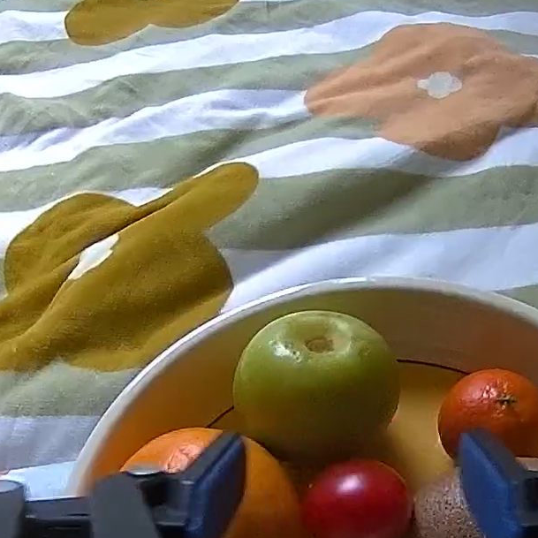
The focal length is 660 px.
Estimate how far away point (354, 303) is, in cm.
23.8
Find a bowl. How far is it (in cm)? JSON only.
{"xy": [444, 331], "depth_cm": 23.7}
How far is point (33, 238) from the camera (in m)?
0.580
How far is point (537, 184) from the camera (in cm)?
59.8
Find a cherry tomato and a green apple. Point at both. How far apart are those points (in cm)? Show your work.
Cherry tomato: at (356, 507), depth: about 17.5 cm
Green apple: at (317, 379), depth: about 19.3 cm
Gap across the image: about 3.6 cm
Depth gap = 19.3 - 17.5 = 1.8 cm
Total distance = sqrt(gap across the image^2 + depth gap^2) = sqrt(3.6^2 + 1.8^2) = 4.0 cm
